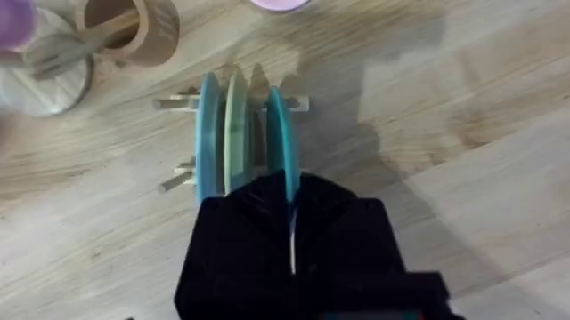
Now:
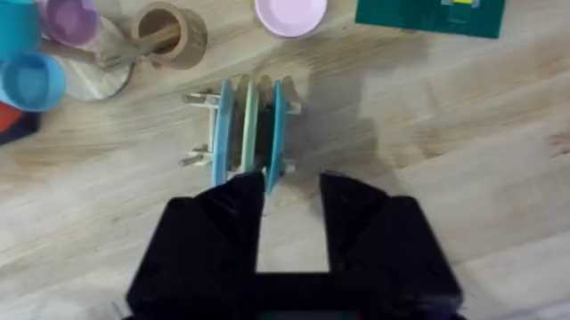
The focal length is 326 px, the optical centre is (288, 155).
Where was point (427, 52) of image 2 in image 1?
[462, 14]
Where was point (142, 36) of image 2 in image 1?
[89, 26]
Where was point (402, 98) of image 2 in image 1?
[432, 76]
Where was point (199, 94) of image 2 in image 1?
[180, 96]
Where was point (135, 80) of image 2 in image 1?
[97, 85]
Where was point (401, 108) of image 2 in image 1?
[432, 88]
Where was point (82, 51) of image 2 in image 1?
[20, 54]
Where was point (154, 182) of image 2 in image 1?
[135, 208]
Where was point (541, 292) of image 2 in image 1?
out of view
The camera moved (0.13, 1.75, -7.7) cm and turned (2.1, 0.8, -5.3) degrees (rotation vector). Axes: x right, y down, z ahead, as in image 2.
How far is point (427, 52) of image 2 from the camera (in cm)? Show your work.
In image 1: (462, 14)
Lens distortion: small
With the camera's turn undone = (462, 14) rotated by (-2.1, -0.8, 5.3) degrees = (465, 45)
Shift in x = 465 - 427 = 38 px
Pixels from centre = 465 - 288 = 177 px
Depth = (focal length * move right - pixels from centre * move ahead) / shift = (326 * 0.13 - 177 * (-7.7)) / 38 = (42.38 - (-1362.9)) / 38 = 1405.28 / 38 = 37.0 cm
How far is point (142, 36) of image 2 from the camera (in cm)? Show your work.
In image 1: (89, 26)
Lens distortion: small
With the camera's turn undone = (89, 26) rotated by (-2.1, -0.8, 5.3) degrees = (98, 21)
Shift in x = 98 - 142 = -44 px
Pixels from centre = 98 - 288 = -190 px
Depth = (focal length * move right - pixels from centre * move ahead) / shift = (326 * 0.13 - (-190) * (-7.7)) / (-44) = (42.38 - 1463) / (-44) = -1420.62 / (-44) = 32.3 cm
